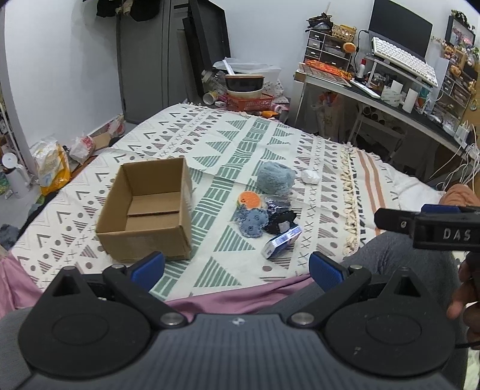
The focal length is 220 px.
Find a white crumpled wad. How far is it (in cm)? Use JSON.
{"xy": [310, 177], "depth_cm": 56.1}
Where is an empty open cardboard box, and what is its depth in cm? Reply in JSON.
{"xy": [147, 207], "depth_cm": 47.6}
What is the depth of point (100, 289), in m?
0.08
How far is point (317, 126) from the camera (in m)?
1.12
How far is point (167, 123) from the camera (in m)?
0.75
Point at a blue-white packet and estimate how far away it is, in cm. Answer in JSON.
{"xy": [282, 241], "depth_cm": 38.0}
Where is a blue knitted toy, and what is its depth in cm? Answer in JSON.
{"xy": [252, 222], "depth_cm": 43.7}
